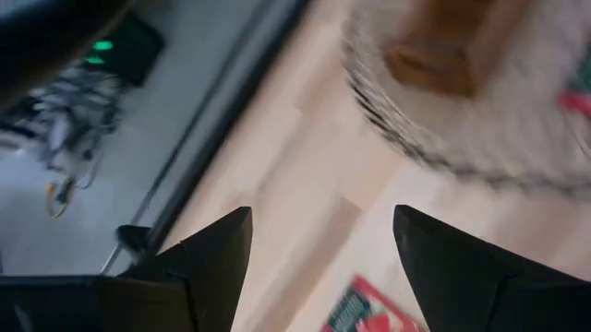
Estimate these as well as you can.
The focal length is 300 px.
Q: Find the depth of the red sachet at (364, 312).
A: 25.8 centimetres
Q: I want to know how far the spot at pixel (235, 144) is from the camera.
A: 40.8 centimetres
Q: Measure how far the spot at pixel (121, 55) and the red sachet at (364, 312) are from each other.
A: 272.0 centimetres
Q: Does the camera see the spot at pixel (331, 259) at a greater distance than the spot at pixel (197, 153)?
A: no
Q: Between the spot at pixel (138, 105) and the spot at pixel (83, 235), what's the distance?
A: 111.0 centimetres
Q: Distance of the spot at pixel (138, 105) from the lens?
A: 240.3 centimetres
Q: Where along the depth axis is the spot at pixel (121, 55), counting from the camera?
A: 233.0 centimetres
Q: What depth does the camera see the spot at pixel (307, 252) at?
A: 30.5 centimetres
